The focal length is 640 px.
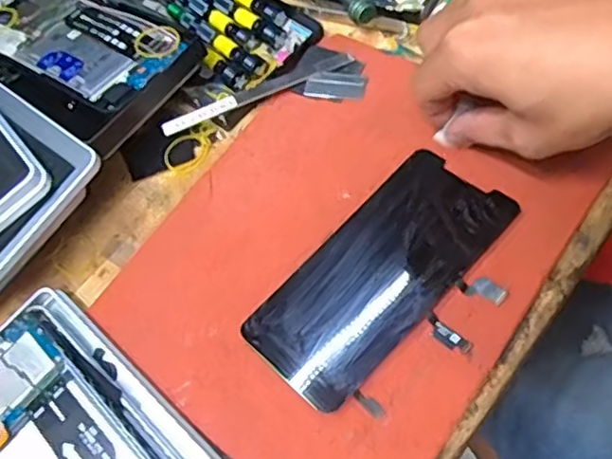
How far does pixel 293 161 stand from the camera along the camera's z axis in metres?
0.38

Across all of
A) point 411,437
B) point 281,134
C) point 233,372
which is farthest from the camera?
point 281,134

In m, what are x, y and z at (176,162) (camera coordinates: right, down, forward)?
(-0.082, -0.042, 0.405)

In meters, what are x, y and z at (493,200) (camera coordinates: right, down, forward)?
(0.101, -0.016, 0.346)

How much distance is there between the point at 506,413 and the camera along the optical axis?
522 mm

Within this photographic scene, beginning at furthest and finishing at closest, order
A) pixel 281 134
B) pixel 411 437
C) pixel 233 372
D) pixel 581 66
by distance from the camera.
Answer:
pixel 281 134 > pixel 233 372 > pixel 411 437 > pixel 581 66

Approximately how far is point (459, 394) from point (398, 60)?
0.699 feet

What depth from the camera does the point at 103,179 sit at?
0.41m

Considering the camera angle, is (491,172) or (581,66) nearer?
(581,66)

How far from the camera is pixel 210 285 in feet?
1.16

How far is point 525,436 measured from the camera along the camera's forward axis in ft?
1.65

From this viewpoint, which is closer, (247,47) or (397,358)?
(397,358)

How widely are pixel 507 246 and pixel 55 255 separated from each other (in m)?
0.26

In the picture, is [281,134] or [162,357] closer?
[162,357]

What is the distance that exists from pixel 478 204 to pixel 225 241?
143 millimetres

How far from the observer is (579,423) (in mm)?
473

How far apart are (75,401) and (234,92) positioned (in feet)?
0.69

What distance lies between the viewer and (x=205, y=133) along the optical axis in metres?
0.41

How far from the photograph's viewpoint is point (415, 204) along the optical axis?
1.162ft

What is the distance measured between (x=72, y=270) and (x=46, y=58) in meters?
0.14

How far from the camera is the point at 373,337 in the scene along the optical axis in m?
0.32

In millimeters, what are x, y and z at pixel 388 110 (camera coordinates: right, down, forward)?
(51, -73, 390)

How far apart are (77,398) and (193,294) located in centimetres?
7.9
